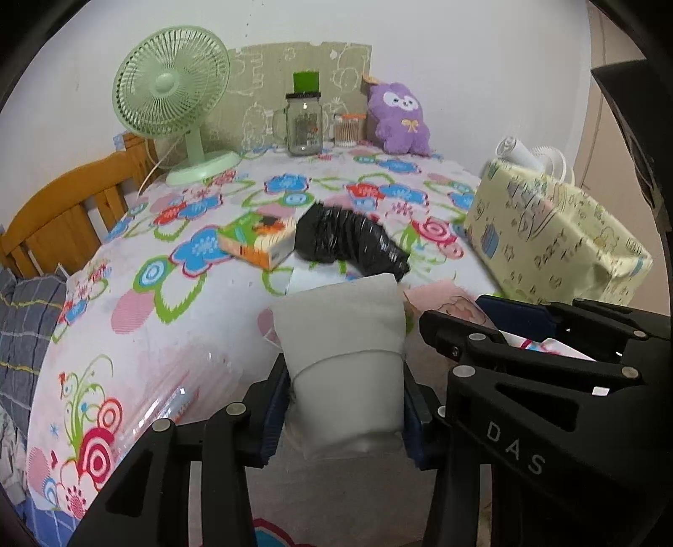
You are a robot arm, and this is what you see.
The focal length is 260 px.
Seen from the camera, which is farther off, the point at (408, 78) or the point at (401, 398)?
point at (408, 78)
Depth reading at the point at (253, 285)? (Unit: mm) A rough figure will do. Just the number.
214
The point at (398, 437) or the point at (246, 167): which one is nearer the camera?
point at (398, 437)
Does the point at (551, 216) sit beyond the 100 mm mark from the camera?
Yes.
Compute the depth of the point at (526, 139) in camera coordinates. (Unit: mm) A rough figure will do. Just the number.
663
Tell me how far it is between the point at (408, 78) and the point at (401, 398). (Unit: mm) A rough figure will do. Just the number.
758
